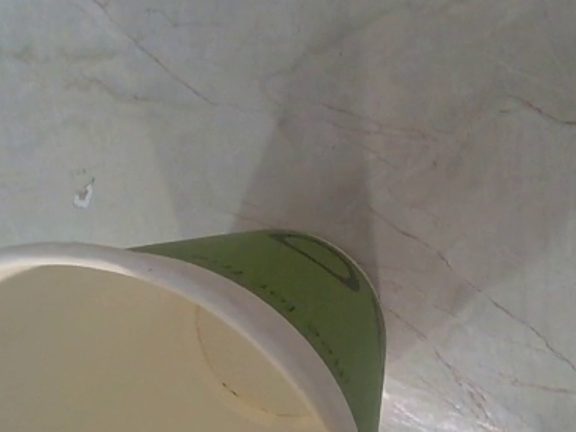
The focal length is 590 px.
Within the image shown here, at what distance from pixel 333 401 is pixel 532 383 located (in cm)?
12.5

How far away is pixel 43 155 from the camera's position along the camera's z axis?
20.5 cm

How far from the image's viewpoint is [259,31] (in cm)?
18.2

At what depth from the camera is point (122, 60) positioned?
194 mm

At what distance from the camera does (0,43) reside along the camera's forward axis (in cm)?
20.3

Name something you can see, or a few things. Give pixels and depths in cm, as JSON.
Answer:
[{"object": "cup", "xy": [282, 294], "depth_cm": 9.2}]

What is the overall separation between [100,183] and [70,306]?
0.287 ft

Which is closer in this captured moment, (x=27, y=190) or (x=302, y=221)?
(x=302, y=221)

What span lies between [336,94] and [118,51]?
0.071 metres

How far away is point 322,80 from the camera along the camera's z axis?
0.179m

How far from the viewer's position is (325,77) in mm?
178

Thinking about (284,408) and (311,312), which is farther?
(284,408)

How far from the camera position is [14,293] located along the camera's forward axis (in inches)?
4.15

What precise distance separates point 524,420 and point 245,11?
0.154 meters

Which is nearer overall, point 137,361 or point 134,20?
point 137,361

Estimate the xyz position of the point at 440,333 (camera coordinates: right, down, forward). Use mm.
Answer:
(48, 37, 179)

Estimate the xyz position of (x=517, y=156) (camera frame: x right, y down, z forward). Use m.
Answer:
(0.067, -0.018, 0.167)

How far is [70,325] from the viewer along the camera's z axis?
123 millimetres
